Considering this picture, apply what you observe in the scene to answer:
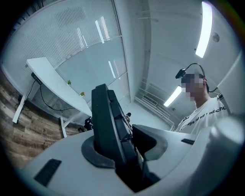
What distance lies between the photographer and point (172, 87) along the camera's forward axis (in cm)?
182.3

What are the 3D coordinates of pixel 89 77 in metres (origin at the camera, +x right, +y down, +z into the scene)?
(-0.690, -0.403, 1.073)

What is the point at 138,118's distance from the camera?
117.40 inches

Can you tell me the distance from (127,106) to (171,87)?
235.2cm

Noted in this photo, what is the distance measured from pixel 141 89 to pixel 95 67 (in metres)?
2.655

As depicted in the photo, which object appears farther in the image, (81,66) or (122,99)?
(122,99)

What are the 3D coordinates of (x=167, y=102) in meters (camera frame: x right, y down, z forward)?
(1.665, 0.192, 1.824)

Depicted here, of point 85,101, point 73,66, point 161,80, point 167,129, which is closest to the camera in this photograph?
point 73,66

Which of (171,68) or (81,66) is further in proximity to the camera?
(171,68)

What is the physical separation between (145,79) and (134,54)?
1448mm

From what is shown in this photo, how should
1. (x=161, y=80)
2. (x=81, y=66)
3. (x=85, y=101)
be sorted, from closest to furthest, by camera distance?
(x=81, y=66) < (x=85, y=101) < (x=161, y=80)

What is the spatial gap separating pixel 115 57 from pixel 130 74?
85.8 centimetres

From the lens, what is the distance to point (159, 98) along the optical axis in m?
2.556

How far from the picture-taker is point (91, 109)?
153.5 cm

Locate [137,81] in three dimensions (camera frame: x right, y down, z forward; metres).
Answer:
(0.672, -0.713, 2.555)

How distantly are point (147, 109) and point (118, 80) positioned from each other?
8.263 feet

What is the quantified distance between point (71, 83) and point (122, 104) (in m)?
2.222

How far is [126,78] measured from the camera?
1.937 m

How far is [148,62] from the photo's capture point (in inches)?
78.75

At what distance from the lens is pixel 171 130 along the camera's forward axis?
200.7cm

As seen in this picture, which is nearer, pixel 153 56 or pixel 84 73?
pixel 84 73

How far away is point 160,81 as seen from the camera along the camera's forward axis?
208.4cm

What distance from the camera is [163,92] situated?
2291 mm
